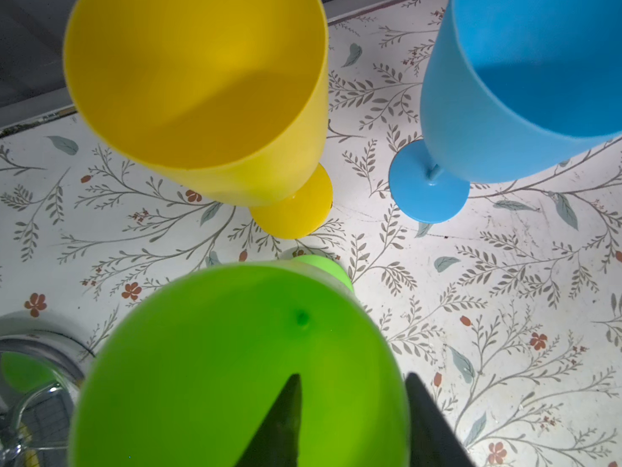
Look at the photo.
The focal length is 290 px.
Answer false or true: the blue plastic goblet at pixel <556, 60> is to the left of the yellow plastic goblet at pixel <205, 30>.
false
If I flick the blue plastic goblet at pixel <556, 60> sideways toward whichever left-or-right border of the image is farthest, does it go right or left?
left
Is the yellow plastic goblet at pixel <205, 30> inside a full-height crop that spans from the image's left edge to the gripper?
yes
